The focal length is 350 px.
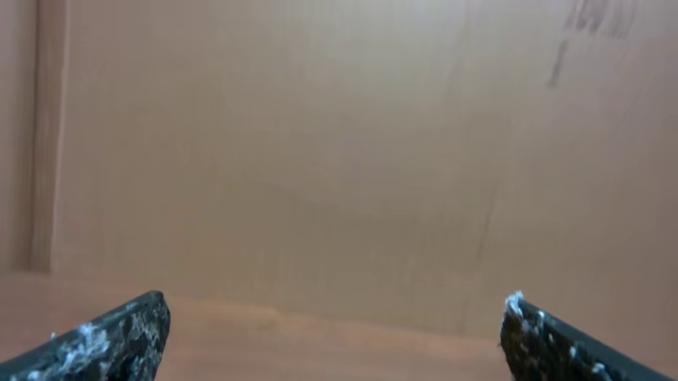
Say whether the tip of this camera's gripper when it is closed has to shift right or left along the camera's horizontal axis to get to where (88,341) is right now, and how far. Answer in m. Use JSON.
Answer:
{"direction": "left", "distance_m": 0.048}

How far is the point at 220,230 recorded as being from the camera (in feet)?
2.115

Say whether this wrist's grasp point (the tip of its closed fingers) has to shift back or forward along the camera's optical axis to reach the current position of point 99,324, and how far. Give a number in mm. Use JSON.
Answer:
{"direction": "back", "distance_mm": 24}

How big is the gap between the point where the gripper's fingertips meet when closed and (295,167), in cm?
54.8

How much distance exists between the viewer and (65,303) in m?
0.582

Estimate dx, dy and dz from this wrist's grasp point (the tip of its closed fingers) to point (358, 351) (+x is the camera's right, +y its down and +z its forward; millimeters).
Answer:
(33, 240, 490)

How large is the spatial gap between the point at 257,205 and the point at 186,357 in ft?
0.877

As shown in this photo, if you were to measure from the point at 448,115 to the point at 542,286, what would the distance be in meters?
0.390

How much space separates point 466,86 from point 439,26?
11.4cm

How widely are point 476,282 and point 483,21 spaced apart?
0.482 metres

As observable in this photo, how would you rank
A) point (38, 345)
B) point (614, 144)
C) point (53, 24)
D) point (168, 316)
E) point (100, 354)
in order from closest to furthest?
point (100, 354) < point (168, 316) < point (38, 345) < point (53, 24) < point (614, 144)

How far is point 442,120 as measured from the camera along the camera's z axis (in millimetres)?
625

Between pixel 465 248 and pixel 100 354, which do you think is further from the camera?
pixel 465 248

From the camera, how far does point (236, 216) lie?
2.105 ft

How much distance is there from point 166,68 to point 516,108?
630 mm

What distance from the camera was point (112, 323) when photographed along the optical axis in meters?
0.073

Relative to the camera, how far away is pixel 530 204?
0.655 m

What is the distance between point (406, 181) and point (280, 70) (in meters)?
0.302

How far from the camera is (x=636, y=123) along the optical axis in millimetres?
633

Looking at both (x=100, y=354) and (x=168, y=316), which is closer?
(x=100, y=354)

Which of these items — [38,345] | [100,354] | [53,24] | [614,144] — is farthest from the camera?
[614,144]

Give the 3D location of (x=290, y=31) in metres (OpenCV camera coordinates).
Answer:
(-0.085, -0.277, 0.594)

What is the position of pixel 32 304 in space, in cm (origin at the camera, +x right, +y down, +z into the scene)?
(-51.3, 18.9, 56.8)

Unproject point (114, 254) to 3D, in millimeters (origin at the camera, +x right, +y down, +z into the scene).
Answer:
(-427, 120, 648)

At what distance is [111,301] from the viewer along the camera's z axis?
2.006ft

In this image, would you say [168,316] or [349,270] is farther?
[349,270]

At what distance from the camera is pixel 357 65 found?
60.5cm
